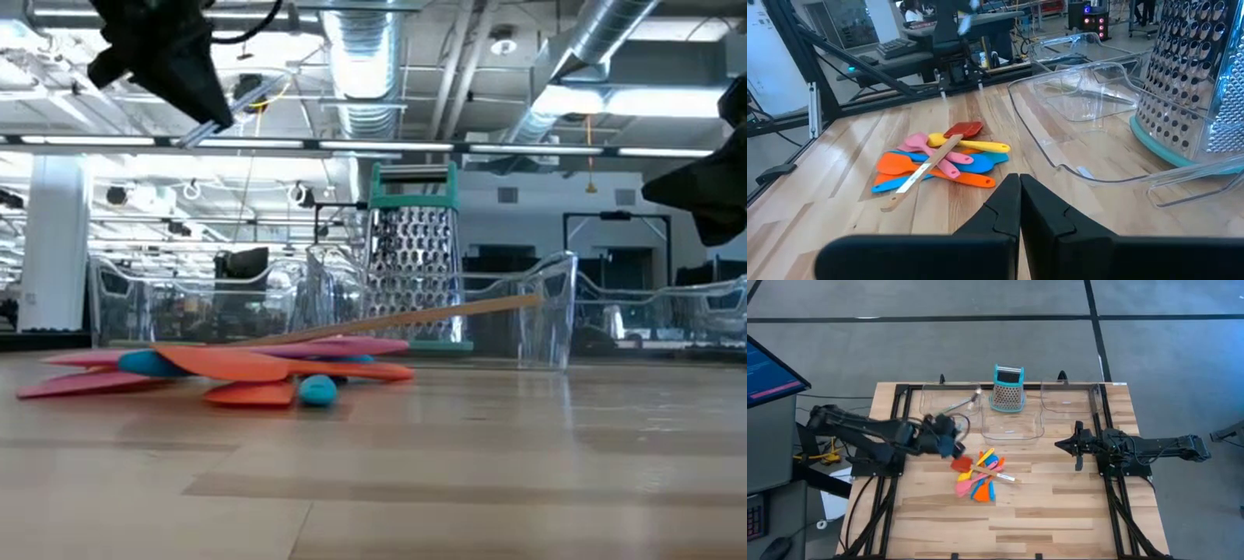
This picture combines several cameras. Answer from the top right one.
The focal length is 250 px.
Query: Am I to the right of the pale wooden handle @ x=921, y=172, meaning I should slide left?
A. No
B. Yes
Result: B
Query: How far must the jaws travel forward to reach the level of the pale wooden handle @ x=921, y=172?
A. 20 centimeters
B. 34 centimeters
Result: A
